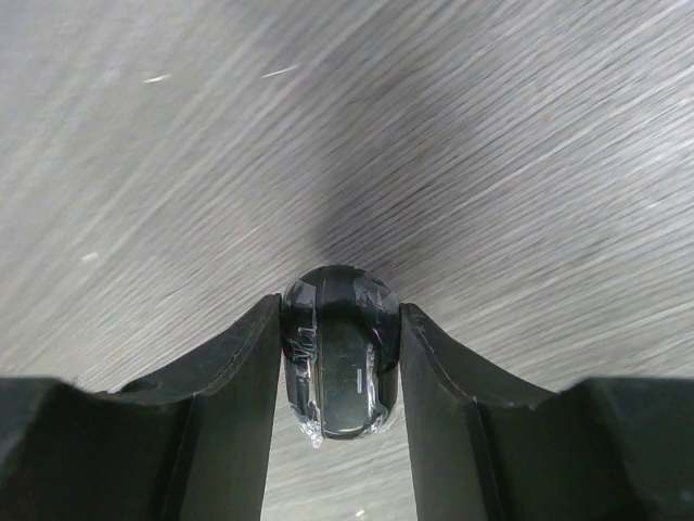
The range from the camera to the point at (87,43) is 15.1 cm.
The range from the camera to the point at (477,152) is 13.3 cm.
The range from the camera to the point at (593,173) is 12.7 cm.
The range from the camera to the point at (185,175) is 16.4 cm.
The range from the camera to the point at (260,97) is 14.3 cm.
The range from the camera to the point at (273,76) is 13.9 cm.
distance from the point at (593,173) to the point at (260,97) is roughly 10.9 cm
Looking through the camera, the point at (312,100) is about 13.9 cm away.
